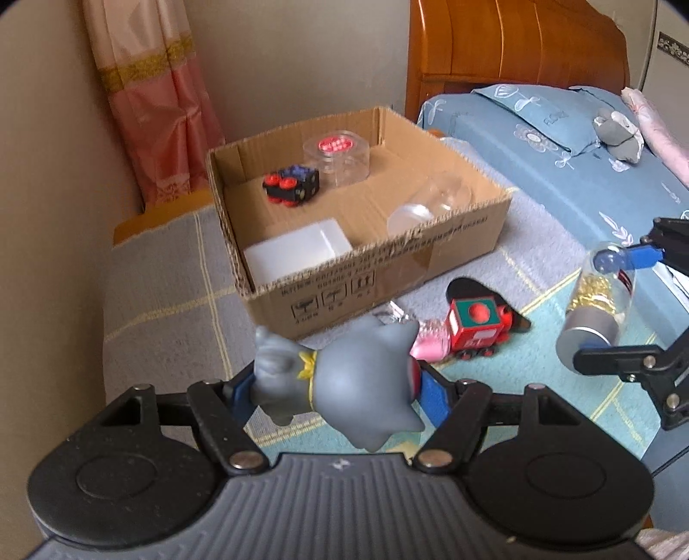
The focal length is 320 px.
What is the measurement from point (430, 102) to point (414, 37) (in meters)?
0.240

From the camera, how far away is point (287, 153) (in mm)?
393

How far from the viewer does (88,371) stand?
0.294m

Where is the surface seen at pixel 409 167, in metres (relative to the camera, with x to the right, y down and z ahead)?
(0.090, -0.162, 0.400)

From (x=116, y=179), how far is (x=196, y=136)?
0.695ft

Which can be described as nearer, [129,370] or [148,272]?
[129,370]

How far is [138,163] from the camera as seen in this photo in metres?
0.631

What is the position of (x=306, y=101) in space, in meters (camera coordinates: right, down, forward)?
(-0.122, -0.652, 0.973)

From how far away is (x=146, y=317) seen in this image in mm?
279

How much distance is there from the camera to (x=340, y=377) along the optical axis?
11.7 cm

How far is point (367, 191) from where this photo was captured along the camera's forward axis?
0.368 meters

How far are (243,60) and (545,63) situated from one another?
1.218m

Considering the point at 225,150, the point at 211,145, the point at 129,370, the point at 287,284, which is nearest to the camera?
the point at 287,284

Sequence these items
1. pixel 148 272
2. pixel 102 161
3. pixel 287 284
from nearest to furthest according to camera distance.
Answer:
pixel 287 284, pixel 148 272, pixel 102 161

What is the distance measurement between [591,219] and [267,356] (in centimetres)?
72.9

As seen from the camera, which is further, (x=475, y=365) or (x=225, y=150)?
(x=225, y=150)

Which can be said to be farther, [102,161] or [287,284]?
[102,161]

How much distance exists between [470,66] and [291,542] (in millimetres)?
1242

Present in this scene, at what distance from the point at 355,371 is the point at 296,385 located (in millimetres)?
25

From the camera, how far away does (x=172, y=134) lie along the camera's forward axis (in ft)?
1.966

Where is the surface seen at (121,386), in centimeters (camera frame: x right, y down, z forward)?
(-20.1, 8.9, 23.3)

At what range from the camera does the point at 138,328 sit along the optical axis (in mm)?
271

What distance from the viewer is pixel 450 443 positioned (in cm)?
6.5
